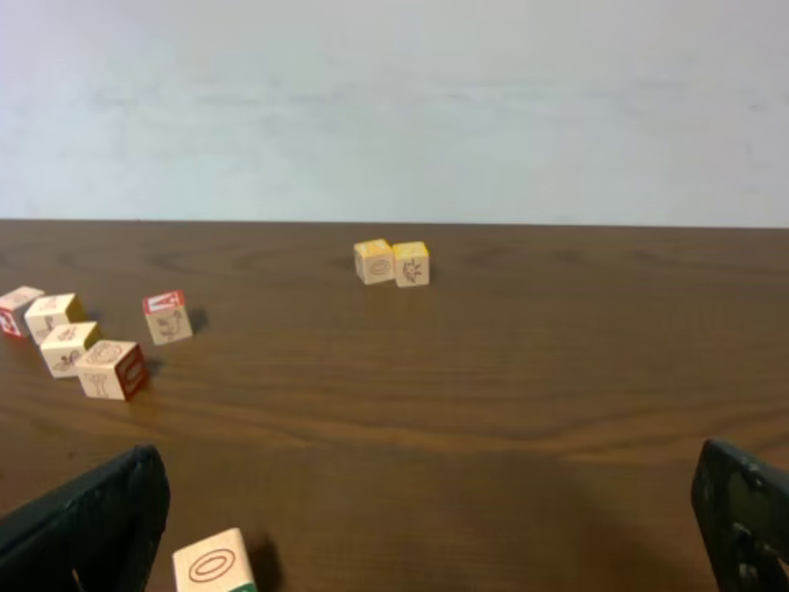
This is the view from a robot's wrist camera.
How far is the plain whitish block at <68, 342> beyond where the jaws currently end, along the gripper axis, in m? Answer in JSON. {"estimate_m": 0.251}
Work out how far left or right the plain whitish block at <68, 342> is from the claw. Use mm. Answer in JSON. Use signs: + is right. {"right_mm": -249}
